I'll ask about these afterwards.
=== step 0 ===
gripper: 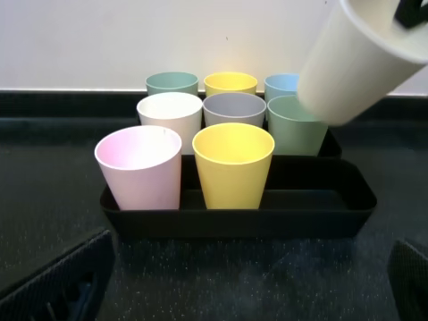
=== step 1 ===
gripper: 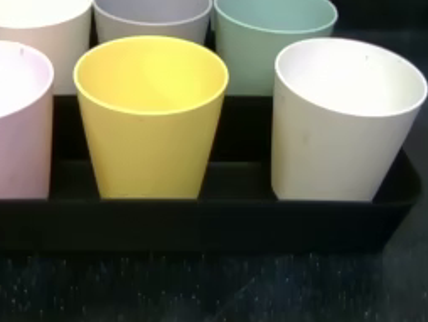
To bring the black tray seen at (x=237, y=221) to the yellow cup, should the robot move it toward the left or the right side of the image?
left
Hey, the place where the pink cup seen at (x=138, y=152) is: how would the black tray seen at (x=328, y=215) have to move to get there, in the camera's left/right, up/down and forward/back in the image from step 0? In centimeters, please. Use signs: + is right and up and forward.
-18.9, 6.1, 1.9
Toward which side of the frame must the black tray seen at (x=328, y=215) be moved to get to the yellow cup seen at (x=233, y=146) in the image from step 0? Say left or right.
left
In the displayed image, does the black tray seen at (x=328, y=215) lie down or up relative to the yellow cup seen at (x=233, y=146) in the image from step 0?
down
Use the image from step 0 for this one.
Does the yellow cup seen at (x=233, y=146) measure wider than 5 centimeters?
yes
